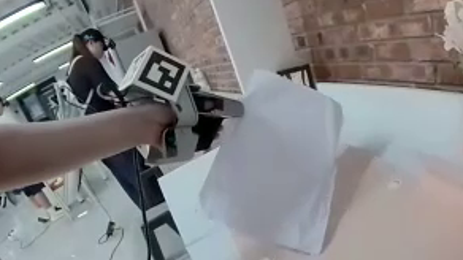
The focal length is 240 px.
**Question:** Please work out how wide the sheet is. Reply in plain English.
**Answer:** I'd say 20.7 cm.

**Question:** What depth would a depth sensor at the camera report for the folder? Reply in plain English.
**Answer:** It's roughly 25.7 cm from the lens.

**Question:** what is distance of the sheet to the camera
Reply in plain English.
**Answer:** Approximately 38.8 cm.

